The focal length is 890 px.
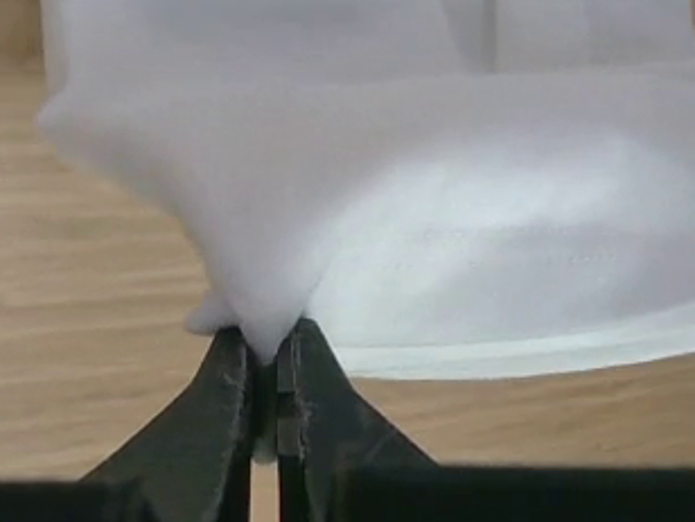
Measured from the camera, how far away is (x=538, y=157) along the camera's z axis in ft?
0.579

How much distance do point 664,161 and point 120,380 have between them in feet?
0.629

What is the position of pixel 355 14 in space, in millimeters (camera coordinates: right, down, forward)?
(2, -80, 285)

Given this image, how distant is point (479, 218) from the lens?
0.179 m

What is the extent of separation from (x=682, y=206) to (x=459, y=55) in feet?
0.405

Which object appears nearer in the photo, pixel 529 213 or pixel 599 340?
pixel 529 213

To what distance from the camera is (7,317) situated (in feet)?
0.899

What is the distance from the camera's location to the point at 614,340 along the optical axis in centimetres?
20.8

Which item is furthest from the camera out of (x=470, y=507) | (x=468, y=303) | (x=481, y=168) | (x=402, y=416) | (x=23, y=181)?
(x=402, y=416)

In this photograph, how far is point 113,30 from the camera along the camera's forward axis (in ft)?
0.815

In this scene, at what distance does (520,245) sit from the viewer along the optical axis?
188 millimetres

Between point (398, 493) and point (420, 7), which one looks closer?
point (398, 493)

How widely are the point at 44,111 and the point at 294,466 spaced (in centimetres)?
18.6

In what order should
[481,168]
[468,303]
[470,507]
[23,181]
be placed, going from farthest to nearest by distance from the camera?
1. [23,181]
2. [468,303]
3. [481,168]
4. [470,507]

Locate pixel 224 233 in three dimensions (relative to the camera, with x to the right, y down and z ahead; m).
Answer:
(-0.020, -0.004, 0.139)

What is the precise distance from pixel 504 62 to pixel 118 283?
0.155m

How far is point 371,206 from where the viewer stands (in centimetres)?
16.1

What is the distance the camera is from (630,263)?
0.670 feet

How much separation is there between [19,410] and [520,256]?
0.182 meters

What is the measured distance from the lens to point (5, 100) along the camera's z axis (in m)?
0.248

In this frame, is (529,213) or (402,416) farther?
(402,416)

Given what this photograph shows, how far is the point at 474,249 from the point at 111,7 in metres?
0.133

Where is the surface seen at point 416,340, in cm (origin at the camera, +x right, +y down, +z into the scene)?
(1.5, 1.7, 19.3)
